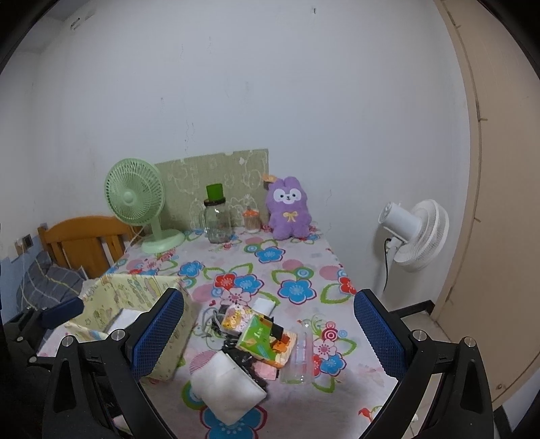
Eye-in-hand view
please estimate depth for point [142, 231]
Roughly is fine. Say it as you would aloud.
Answer: Seventy-nine centimetres
At what distance from the camera does point [398, 335] appear? Roughly is fine. Say it as you would aloud.
Answer: Seven centimetres
distance from point [120, 183] to point [407, 158]? Roughly is fine. Say it as you would aloud.
Answer: One hundred five centimetres
What's the depth of point [120, 183] in this frame? Roughly is fine. Say it as you would aloud.
Answer: Forty-nine centimetres
Which is closer to the camera if you compare point [388, 388] and point [187, 269]?
Answer: Point [388, 388]
What's the distance to point [152, 338] from the camera position? Roughly is fine. Say it as you would aloud.
Answer: Seven centimetres
What distance separates point [407, 158] from the camera? Roughly is fine. Say it as you would aloud.
Answer: Sixty-nine centimetres
